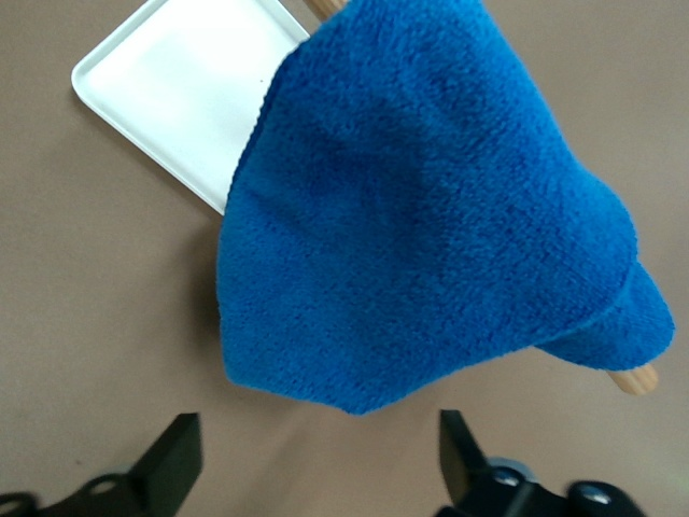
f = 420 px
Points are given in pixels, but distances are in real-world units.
How far apart, point to point, are the spot at pixel x=178, y=316 and the spot at pixel x=132, y=275? No need to be exact.
Answer:
0.03 meters
From the camera, how far is the spot at pixel x=116, y=53? No need to be exact.
Answer:
0.19 meters
The spot at pixel x=146, y=452 is how far from the camera? No need to be exact.
Answer:
0.12 meters
